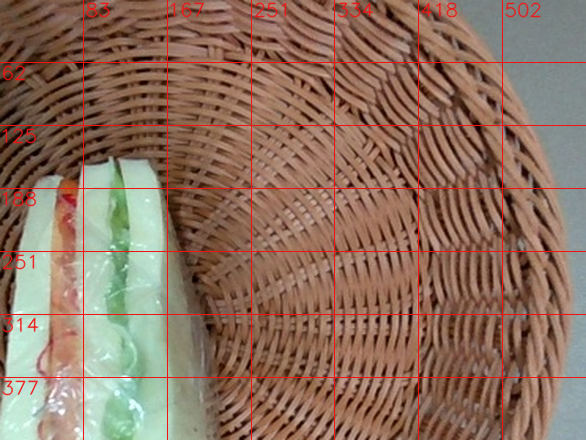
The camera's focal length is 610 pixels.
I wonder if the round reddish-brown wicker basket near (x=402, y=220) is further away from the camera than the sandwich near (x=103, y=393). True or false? True.
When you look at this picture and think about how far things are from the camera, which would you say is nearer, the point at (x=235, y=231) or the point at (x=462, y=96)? The point at (x=462, y=96).
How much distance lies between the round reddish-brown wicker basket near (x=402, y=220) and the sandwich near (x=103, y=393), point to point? 13.7cm.
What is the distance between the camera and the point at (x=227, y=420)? 24.7cm.
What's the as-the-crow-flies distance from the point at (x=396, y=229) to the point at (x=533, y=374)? 7.5cm.
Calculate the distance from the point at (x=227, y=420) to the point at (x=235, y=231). 7.9cm.
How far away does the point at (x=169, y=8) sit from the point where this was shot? 23.0cm.
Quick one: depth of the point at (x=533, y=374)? 20.4cm.
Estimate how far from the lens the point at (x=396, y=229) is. 24.4cm.
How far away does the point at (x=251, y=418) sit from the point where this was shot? 24.8cm.
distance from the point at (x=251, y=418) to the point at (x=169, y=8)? 16.2cm.
